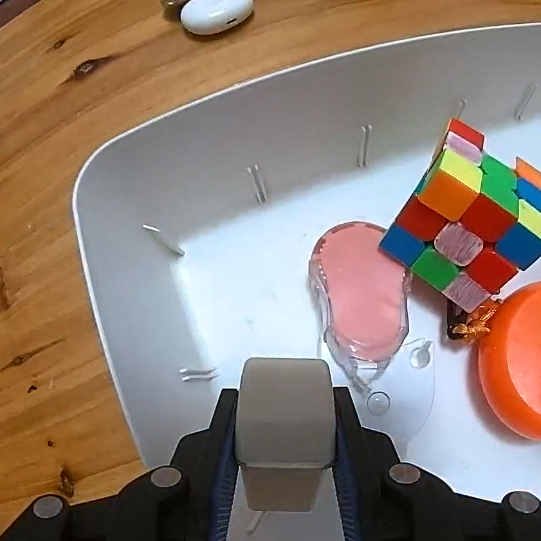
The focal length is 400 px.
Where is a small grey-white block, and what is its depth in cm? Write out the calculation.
Pixel: (283, 417)
Endpoints: (235, 435), (335, 435)
Span in pixels = 335 - 235 = 100 px
Actual span: about 2.5 cm
Distance from the camera = focal length * actual span / span in pixels = 400 * 2.5 / 100 = 10.0 cm
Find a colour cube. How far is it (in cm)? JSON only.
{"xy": [471, 215], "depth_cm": 13.2}
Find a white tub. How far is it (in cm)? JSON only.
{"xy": [165, 139], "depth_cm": 13.5}
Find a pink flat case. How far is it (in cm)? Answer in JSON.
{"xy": [358, 290], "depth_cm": 16.4}
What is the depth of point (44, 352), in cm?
20.3
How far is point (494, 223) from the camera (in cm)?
12.9
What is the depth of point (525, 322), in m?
0.146
